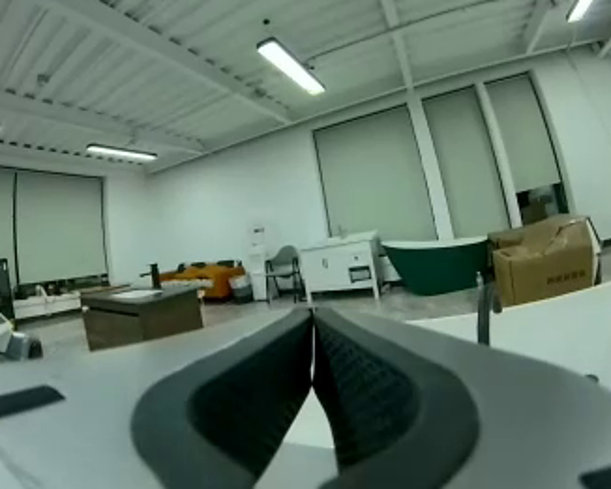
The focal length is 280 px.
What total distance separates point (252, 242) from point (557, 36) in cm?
551.6

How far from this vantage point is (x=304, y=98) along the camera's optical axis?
12.502 feet

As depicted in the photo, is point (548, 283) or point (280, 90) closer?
point (548, 283)

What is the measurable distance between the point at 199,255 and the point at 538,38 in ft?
21.679

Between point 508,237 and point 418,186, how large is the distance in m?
1.472

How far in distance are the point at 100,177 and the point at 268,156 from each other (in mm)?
3602

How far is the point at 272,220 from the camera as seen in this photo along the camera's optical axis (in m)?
4.653

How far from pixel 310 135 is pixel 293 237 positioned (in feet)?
5.407

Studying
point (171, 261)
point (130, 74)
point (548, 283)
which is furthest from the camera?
point (171, 261)

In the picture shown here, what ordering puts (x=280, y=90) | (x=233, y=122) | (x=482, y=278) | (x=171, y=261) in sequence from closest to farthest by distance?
(x=482, y=278) → (x=280, y=90) → (x=233, y=122) → (x=171, y=261)

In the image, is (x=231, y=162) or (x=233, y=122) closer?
(x=233, y=122)

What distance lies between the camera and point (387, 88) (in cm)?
349.5

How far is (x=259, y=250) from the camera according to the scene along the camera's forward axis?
4.495 m

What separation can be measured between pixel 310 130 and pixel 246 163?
130.3cm

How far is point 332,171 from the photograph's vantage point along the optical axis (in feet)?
14.054

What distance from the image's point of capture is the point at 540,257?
1991mm

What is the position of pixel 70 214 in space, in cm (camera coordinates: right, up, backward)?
(-447.5, 31.6, -454.2)

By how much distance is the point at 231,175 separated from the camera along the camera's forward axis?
4.896 m

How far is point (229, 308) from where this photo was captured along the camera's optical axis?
430.2cm

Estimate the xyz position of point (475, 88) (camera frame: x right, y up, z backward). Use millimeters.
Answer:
(2480, 2102, -3245)

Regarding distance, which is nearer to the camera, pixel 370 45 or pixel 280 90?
pixel 370 45

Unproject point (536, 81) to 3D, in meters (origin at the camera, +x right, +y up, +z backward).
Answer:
(3.269, 2.047, -2.790)

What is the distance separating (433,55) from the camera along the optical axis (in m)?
2.938
